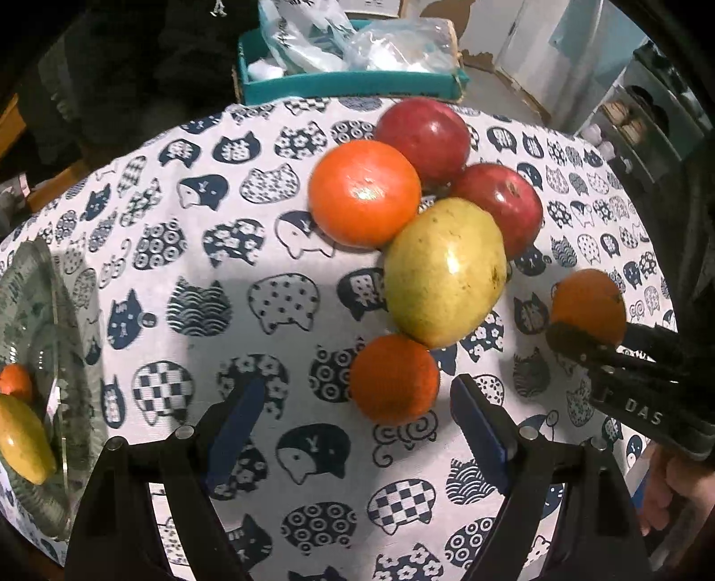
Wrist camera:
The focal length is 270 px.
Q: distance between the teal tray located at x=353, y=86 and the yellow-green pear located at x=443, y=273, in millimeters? 331mm
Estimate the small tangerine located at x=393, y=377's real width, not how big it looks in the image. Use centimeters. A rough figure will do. 4cm
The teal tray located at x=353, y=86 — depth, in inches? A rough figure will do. 11in
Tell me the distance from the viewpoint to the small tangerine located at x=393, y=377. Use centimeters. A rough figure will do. 11cm
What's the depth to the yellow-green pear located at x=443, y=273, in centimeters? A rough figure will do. 11cm
